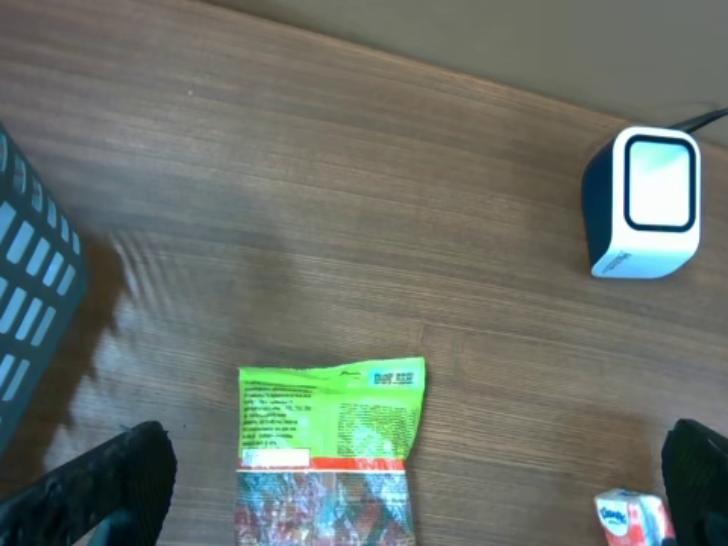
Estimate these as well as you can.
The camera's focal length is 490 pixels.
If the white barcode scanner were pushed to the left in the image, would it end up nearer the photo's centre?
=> Yes
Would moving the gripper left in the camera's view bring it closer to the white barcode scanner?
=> No
